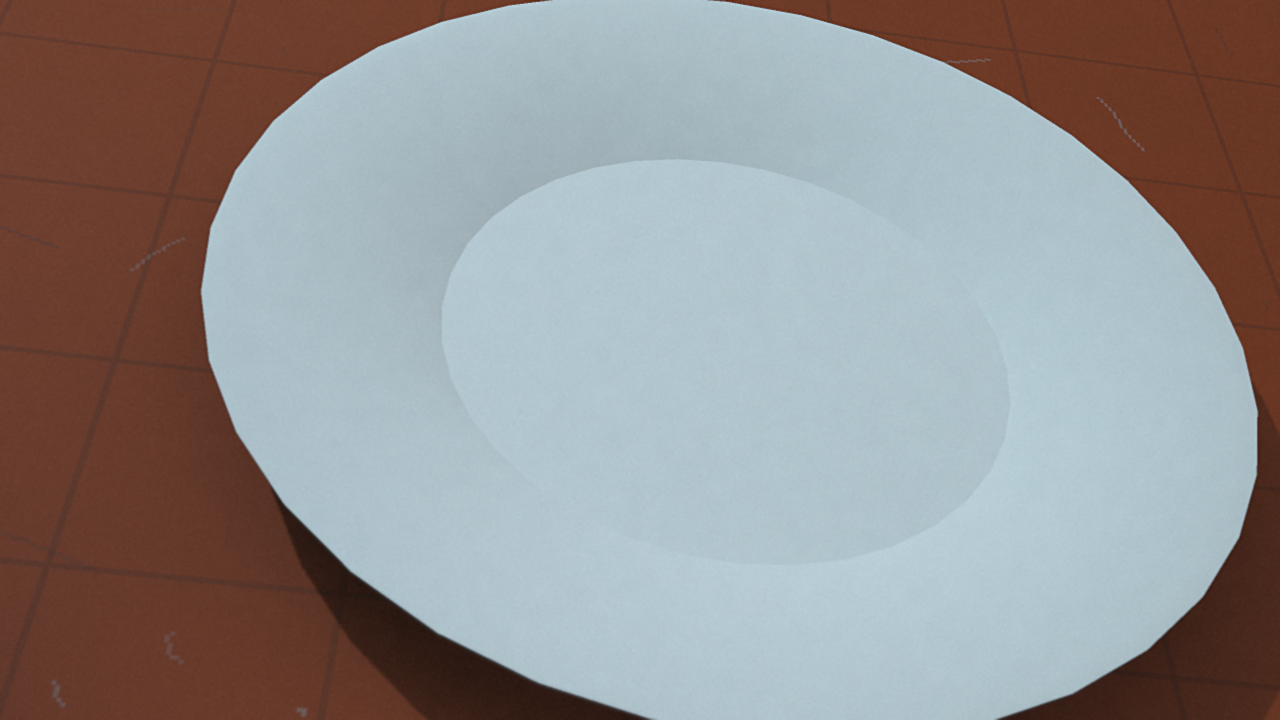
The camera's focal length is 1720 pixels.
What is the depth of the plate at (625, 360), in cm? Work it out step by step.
Actual size ≈ 15.9 cm
Edge pixels: (209, 360), (1245, 360)
Size in pixels = 1245 - 209 = 1036 px
Depth = focal length * actual size / size in pixels = 1720 * 15.9 / 1036 = 26.4 cm
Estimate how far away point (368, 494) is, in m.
0.23
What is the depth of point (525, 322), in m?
0.27
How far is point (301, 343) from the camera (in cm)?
24.8
